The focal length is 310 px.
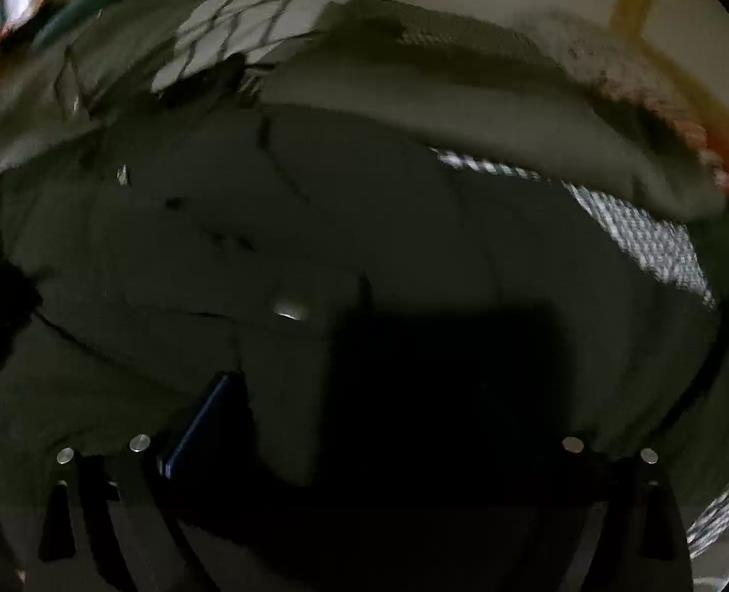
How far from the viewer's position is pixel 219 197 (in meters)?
0.179

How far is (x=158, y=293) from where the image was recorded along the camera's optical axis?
161 millimetres

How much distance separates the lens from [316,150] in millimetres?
193

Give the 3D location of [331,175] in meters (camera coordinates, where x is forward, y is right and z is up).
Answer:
(0.191, -0.021, 0.079)

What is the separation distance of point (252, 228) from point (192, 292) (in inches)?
2.11

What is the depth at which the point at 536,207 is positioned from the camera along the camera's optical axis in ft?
0.642

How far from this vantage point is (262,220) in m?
0.178

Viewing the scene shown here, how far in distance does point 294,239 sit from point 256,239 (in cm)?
2.4

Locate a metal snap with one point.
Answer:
[290, 310]

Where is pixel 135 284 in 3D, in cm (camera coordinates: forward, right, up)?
(16.0, -14.9, 0.8)

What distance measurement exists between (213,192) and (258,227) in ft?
0.148

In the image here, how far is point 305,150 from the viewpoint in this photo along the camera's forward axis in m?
0.193

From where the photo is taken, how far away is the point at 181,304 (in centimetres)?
16.1

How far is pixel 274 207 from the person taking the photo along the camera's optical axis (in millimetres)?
181
